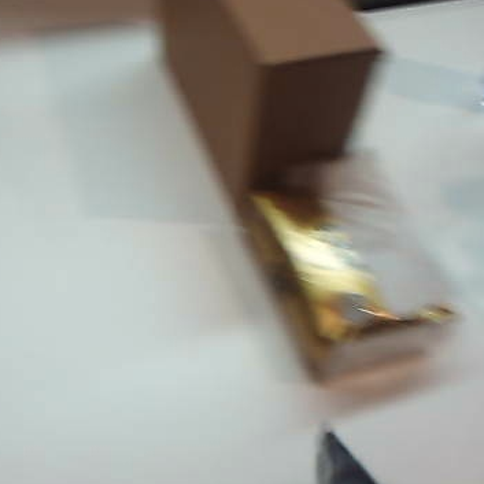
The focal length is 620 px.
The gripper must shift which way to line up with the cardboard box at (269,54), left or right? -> right
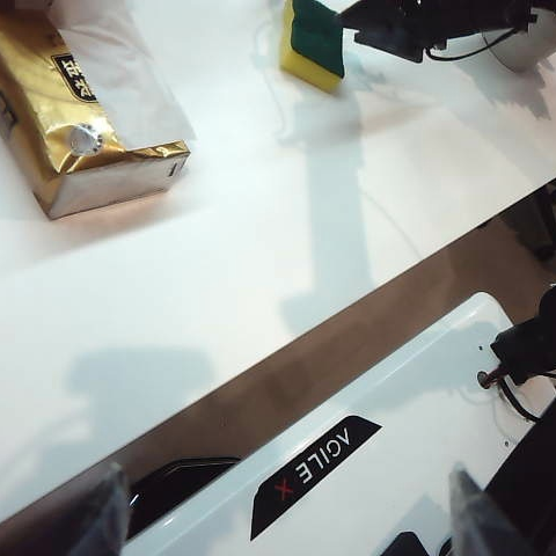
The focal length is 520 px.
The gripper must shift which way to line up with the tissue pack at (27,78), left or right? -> left
